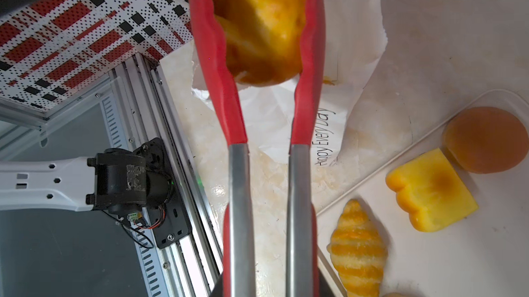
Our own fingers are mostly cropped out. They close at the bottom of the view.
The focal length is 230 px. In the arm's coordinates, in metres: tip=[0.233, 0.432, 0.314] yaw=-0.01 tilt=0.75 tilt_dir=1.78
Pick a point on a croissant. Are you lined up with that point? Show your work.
Croissant: pixel (357, 249)
Going straight down, the gripper lands at: (269, 286)
Offset right in the picture ≈ 0.074 m
Offset up in the picture ≈ -0.007 m (measured in the arm's xy plane; from this camera angle, the point appears above the landing spot)
Picture right, in the arm's axes = (cos(yaw), sin(yaw)) = (cos(-0.01), sin(-0.01)) = (1.000, -0.010)
Picture up, in the arm's axes = (-sin(yaw), cos(yaw)) = (0.010, 1.000)
Move = offset right * picture right + offset up * picture up = 0.074 * (1.000, -0.010) + (-0.007) * (0.010, 1.000) = (0.074, -0.008) m
Target = tip + move = (0.233, 0.432) + (0.074, -0.008) = (0.307, 0.424) m
Length of the move = sqrt(0.074^2 + (-0.008)^2) = 0.074 m
Lined up (within 0.02 m)? 0.074 >= 0.02, so no
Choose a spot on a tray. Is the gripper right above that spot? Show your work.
Tray: pixel (496, 274)
Going straight down, the gripper lands at: (269, 286)
Offset right in the picture ≈ 0.264 m
Offset up in the picture ≈ -0.037 m (measured in the arm's xy plane; from this camera angle, the point appears above the landing spot)
Picture right, in the arm's axes = (cos(yaw), sin(yaw)) = (cos(-0.01), sin(-0.01)) = (1.000, -0.010)
Picture up, in the arm's axes = (-sin(yaw), cos(yaw)) = (0.010, 1.000)
Move = offset right * picture right + offset up * picture up = 0.264 * (1.000, -0.010) + (-0.037) * (0.010, 1.000) = (0.264, -0.040) m
Target = tip + move = (0.233, 0.432) + (0.264, -0.040) = (0.497, 0.392) m
Length of the move = sqrt(0.264^2 + (-0.040)^2) = 0.267 m
Lined up (within 0.02 m)? 0.267 >= 0.02, so no
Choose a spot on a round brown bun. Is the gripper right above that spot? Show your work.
Round brown bun: pixel (485, 139)
Going straight down, the gripper lands at: (269, 286)
Offset right in the picture ≈ 0.254 m
Offset up in the picture ≈ 0.133 m
Picture right, in the arm's axes = (cos(yaw), sin(yaw)) = (cos(-0.01), sin(-0.01)) = (1.000, -0.010)
Picture up, in the arm's axes = (-sin(yaw), cos(yaw)) = (0.010, 1.000)
Move = offset right * picture right + offset up * picture up = 0.254 * (1.000, -0.010) + 0.133 * (0.010, 1.000) = (0.255, 0.130) m
Target = tip + move = (0.233, 0.432) + (0.255, 0.130) = (0.488, 0.562) m
Length of the move = sqrt(0.255^2 + 0.130^2) = 0.286 m
Lined up (within 0.02 m)? 0.286 >= 0.02, so no
